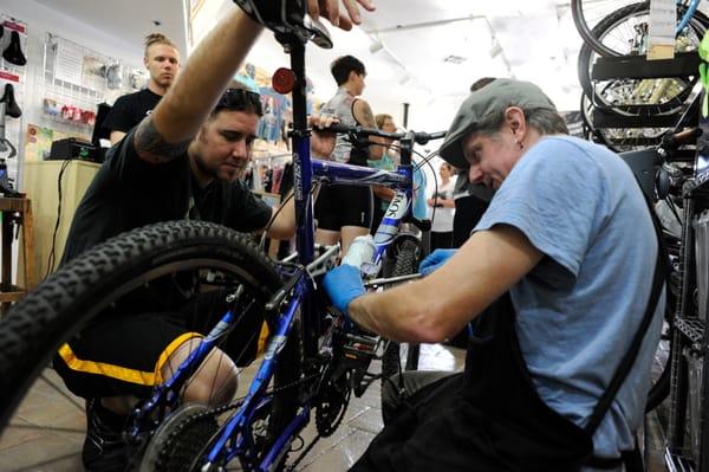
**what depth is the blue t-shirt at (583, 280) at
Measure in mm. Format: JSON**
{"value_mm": 1054}

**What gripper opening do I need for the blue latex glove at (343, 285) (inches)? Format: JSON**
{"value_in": 4.1}

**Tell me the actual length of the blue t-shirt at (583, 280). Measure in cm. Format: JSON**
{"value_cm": 59.1}

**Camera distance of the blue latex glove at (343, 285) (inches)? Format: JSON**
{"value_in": 53.7}

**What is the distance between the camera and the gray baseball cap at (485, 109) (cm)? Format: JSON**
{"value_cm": 127.3}

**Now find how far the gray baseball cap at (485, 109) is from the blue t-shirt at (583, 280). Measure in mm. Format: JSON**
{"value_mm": 445}

